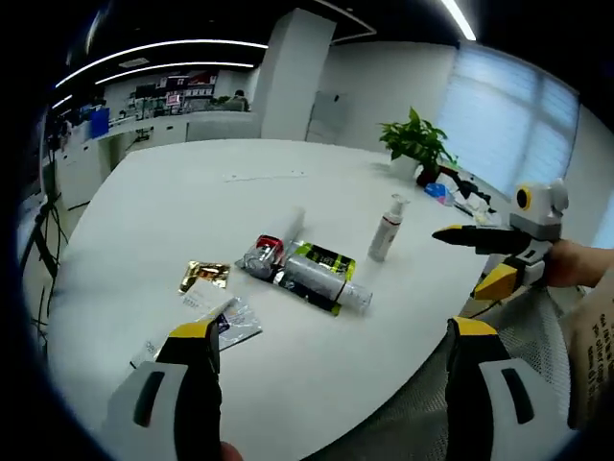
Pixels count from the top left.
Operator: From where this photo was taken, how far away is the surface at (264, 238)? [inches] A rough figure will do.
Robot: Somewhere near 11in.
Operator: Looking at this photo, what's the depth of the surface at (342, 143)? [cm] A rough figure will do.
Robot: 287cm, roughly.
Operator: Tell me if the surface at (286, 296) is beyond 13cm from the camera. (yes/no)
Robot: Yes.
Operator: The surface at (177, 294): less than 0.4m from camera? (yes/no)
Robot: Yes.
